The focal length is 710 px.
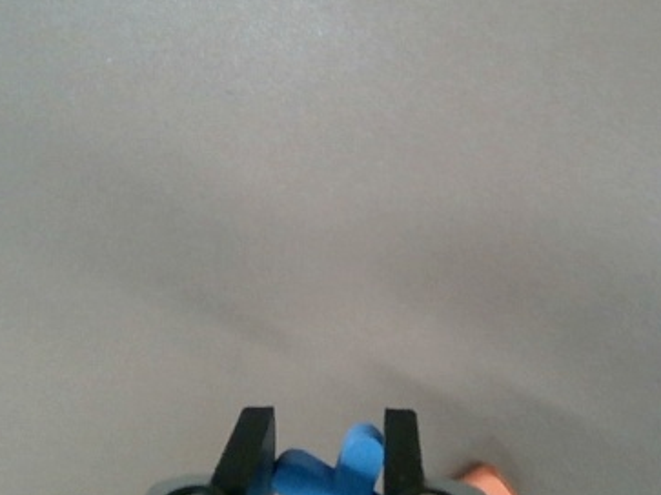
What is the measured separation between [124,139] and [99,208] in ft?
0.087

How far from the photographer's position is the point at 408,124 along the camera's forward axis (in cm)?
23.3

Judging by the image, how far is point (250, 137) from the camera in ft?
0.794

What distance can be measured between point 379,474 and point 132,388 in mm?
139

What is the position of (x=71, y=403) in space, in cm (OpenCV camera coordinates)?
(-9.5, 5.7, 26.9)

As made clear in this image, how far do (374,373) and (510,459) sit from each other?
0.056 m

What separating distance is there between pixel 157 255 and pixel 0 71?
85mm

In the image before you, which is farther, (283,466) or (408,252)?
(408,252)

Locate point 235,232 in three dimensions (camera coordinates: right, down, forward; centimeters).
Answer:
(-3.3, -0.6, 24.8)

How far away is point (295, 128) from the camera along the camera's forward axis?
239 mm

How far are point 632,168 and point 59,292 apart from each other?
0.672 ft

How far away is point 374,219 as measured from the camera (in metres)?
0.240

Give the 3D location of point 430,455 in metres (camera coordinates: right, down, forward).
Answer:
(0.035, 0.073, 0.251)

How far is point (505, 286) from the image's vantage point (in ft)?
0.777

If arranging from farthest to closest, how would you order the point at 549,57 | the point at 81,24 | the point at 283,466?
the point at 81,24 > the point at 549,57 > the point at 283,466

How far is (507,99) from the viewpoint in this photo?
22.7 centimetres

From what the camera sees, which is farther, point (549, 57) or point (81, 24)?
point (81, 24)

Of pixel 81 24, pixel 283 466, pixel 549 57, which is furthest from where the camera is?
pixel 81 24

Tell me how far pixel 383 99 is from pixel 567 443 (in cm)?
13.4

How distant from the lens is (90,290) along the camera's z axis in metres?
0.260

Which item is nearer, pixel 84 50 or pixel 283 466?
pixel 283 466

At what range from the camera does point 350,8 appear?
9.04 inches

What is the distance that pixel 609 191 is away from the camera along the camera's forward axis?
0.743 ft
